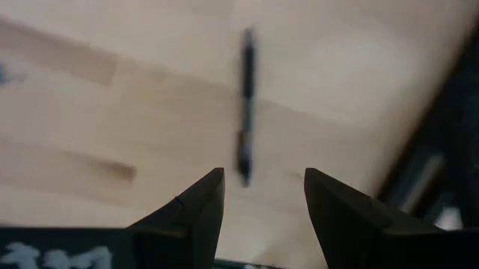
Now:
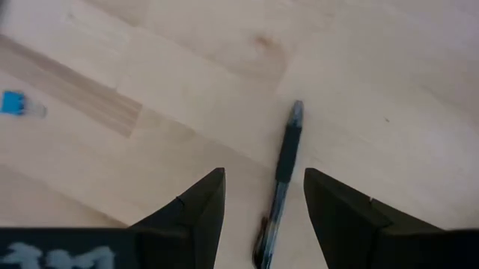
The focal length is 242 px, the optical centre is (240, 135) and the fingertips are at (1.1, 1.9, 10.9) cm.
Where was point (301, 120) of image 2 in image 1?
[254, 44]
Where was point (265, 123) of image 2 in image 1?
[225, 52]
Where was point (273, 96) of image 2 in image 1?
[227, 28]
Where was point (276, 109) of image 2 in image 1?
[232, 38]
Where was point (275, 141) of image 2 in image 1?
[236, 66]
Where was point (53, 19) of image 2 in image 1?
out of view
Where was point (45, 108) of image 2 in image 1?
[23, 75]
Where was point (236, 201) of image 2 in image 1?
[213, 124]
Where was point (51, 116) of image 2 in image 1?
[33, 81]
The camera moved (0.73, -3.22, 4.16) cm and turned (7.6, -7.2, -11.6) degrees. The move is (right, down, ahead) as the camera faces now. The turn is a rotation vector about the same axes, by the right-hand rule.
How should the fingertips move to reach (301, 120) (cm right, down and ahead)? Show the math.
Match in image 1: (254, 44)
Lens distortion: small
With the camera's turn undone = (254, 44) rotated by (-7.6, 7.2, 11.6) degrees = (298, 85)
Shift in y = 85 - 120 = -35 px
Pixels from centre = 85 - 135 = -50 px
Depth = (focal length * move down - pixels from centre * move ahead) / shift = (242 * (-3.22) - (-50) * 4.16) / (-35) = (-779.24 - (-208)) / (-35) = -571.24 / (-35) = 16.3 cm
Right of the camera = (x - centre x) * depth / focal length = (301 - 240) * 16.3 / 242 = 4.1 cm
Down from the camera = (y - centre y) * depth / focal length = (120 - 135) * 16.3 / 242 = -1.0 cm
From the fingertips = (right, down, depth) - fingertips = (4.1, -1.0, 16.3) - (1.1, 1.9, 10.9) = (3.0, -2.9, 5.4) cm
Between the fingers? no
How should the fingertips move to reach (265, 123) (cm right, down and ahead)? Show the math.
Match in image 1: (225, 52)
Lens distortion: small
With the camera's turn undone = (225, 52) rotated by (-7.6, 7.2, 11.6) degrees = (269, 88)
Shift in y = 88 - 123 = -35 px
Pixels from centre = 88 - 135 = -47 px
Depth = (focal length * move down - pixels from centre * move ahead) / shift = (242 * (-3.22) - (-47) * 4.16) / (-35) = (-779.24 - (-195.52)) / (-35) = -583.72 / (-35) = 16.7 cm
Right of the camera = (x - centre x) * depth / focal length = (265 - 240) * 16.7 / 242 = 1.7 cm
Down from the camera = (y - centre y) * depth / focal length = (123 - 135) * 16.7 / 242 = -0.8 cm
From the fingertips = (right, down, depth) - fingertips = (1.7, -0.8, 16.7) - (1.1, 1.9, 10.9) = (0.6, -2.7, 5.8) cm
Between the fingers? no
